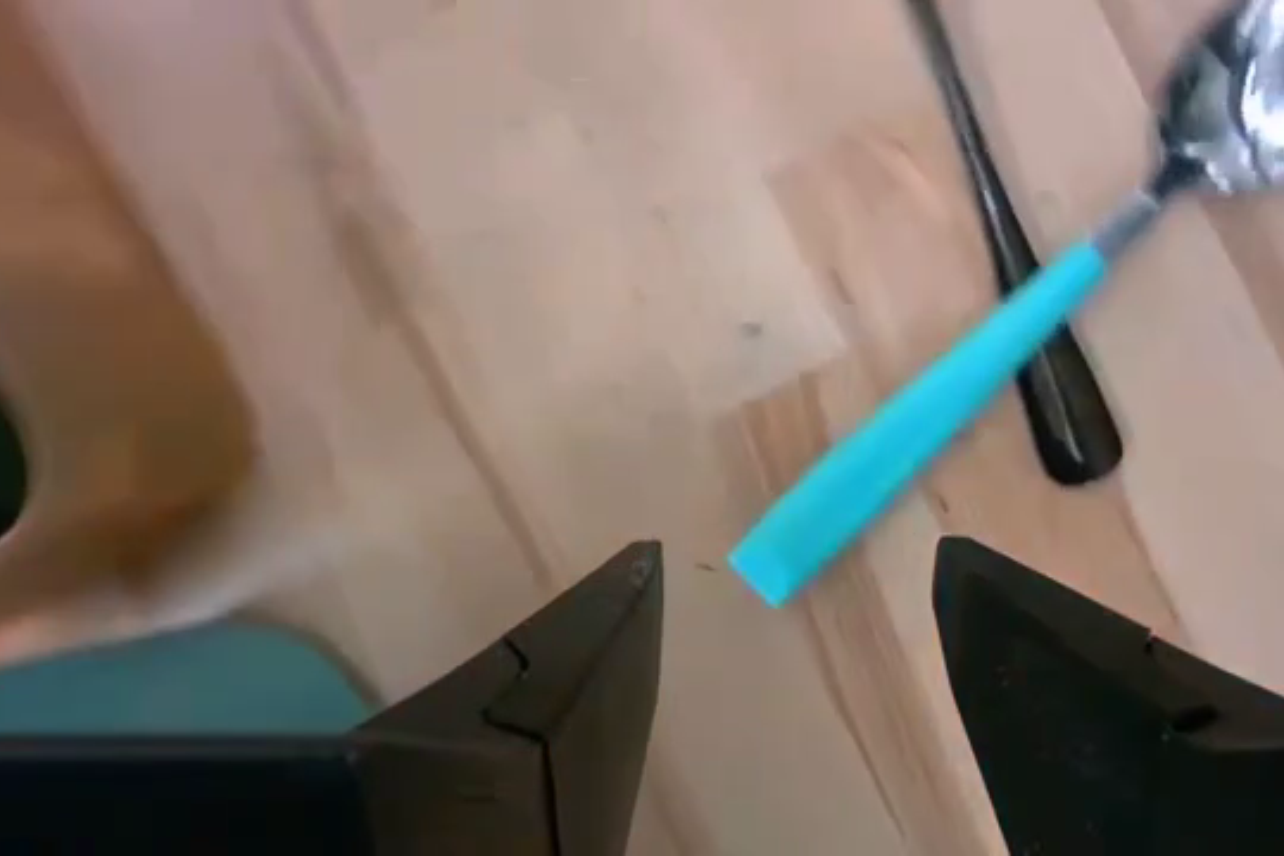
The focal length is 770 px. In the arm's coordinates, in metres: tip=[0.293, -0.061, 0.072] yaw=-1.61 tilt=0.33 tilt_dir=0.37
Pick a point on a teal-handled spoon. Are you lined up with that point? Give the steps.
Teal-handled spoon: at (914, 441)
Spot straight below the gripper: (816, 502)
Gap right in the image ≈ 0.022 m
Gap up in the image ≈ 0.015 m
Image right, in the arm's axes = (cos(yaw), sin(yaw)) = (cos(-1.61), sin(-1.61)) = (-0.039, -0.999)
Image up, in the arm's axes = (-sin(yaw), cos(yaw)) = (0.999, -0.039)
Move = gap right · image right + gap up · image up = 0.022 · (-0.039, -0.999) + 0.015 · (0.999, -0.039) = (0.014, -0.023) m
Target = tip + move = (0.293, -0.061) + (0.014, -0.023) = (0.307, -0.084) m
Length of the move = √(0.014² + (-0.023)²) = 0.027 m
Lined up (within 0.02 m)? 0.027 ≥ 0.02, so no
